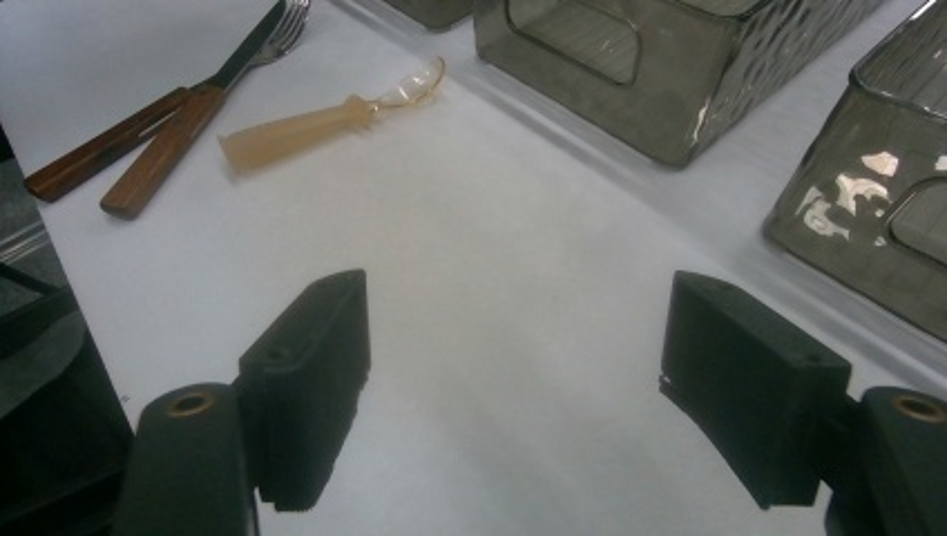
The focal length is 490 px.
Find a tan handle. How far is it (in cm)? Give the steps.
Pixel: (266, 141)
Edges: (227, 156), (371, 108)
Span in the image = sqrt((371 - 227)**2 + (156 - 108)**2) = 152 px
Actual span ~ 7.9 cm
Depth = focal length * actual span / span in the image = 490 * 7.9 / 152 = 25.5 cm
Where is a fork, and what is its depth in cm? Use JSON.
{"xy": [77, 166], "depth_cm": 25.5}
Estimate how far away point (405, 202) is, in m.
0.24
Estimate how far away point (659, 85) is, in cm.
21.0
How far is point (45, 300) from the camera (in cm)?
36.1
